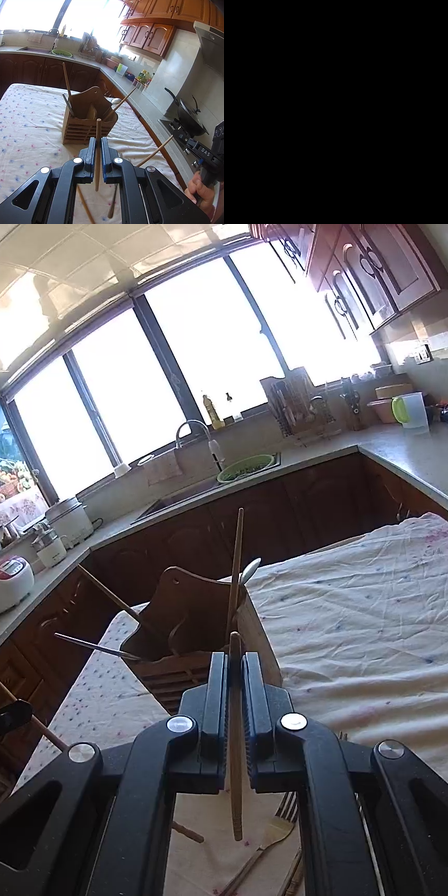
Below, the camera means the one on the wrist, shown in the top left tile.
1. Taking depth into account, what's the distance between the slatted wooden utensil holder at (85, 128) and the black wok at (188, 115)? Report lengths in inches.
25.3 inches or so.
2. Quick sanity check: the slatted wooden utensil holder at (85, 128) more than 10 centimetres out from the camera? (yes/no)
yes
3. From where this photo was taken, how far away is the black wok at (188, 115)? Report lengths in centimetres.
It's 56.4 centimetres away.
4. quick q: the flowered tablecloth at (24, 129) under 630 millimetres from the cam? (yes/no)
yes
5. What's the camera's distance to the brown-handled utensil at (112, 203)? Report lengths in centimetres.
About 21.5 centimetres from the camera.
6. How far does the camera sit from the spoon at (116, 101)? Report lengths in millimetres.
355 millimetres, roughly.
